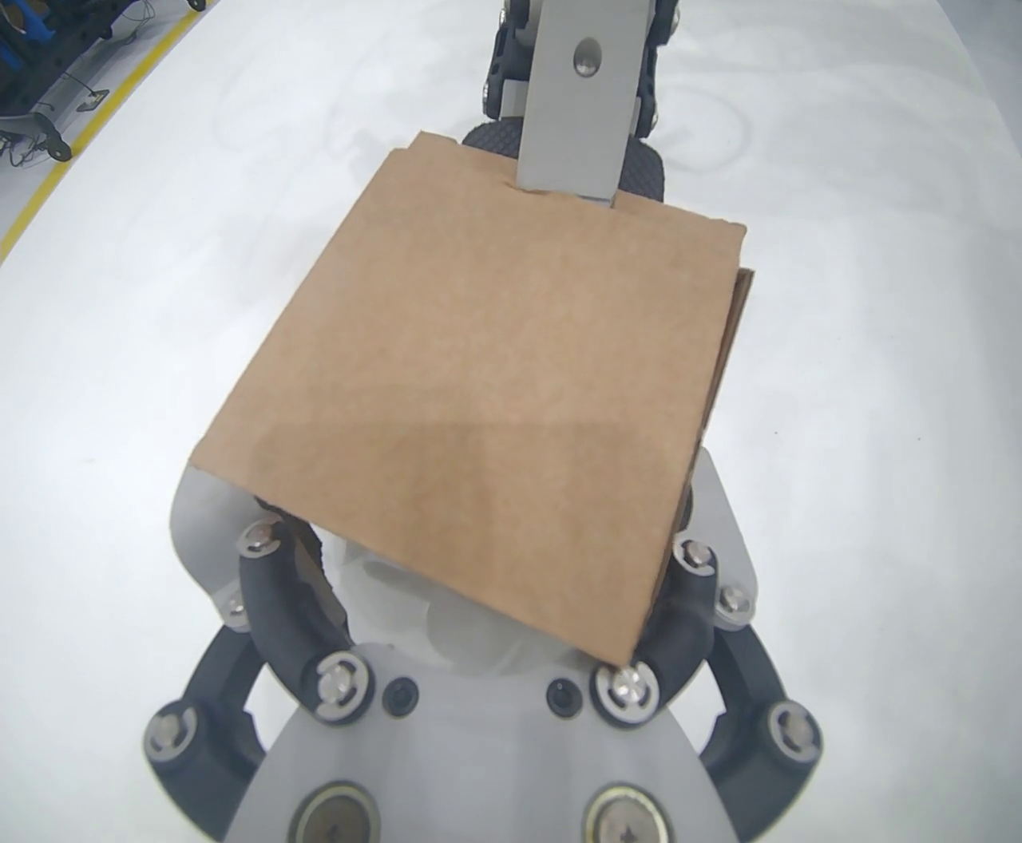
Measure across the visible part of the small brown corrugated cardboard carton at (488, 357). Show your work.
Actual span ~ 8.5 cm
Opposite edges: (309, 274), (695, 454)
Apparent span = sqrt((695 - 309)**2 + (454 - 274)**2) = 426 px
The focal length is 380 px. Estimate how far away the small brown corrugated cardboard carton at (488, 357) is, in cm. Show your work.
Depth = focal length * actual span / apparent span = 380 * 8.5 / 426 = 7.6 cm
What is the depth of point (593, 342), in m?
0.07
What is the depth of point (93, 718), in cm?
12.1
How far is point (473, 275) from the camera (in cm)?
8.0
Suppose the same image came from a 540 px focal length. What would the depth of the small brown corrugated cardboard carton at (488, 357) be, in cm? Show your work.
Depth = focal length * actual span / apparent span = 540 * 8.5 / 426 = 10.8 cm
